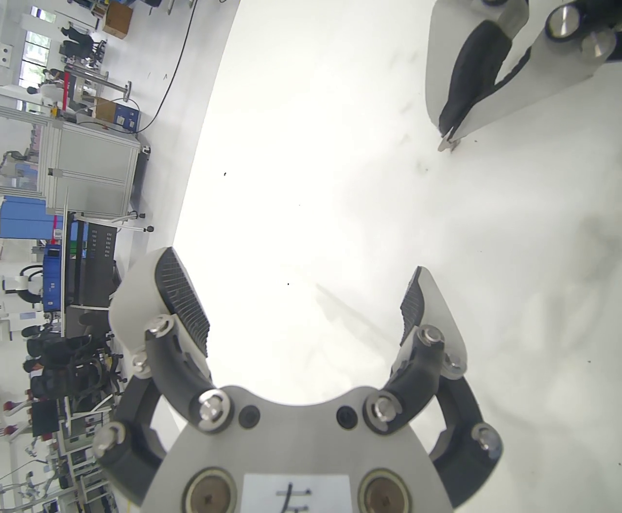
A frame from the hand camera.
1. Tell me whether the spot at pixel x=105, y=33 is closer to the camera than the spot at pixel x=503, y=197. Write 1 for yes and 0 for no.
0
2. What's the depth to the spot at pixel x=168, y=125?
2.25 meters
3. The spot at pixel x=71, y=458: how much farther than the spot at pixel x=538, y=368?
3.27 meters
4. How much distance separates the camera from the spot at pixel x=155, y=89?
2.56 meters
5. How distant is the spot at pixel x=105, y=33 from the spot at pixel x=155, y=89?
5.19 meters
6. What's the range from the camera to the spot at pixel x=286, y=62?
0.22 meters
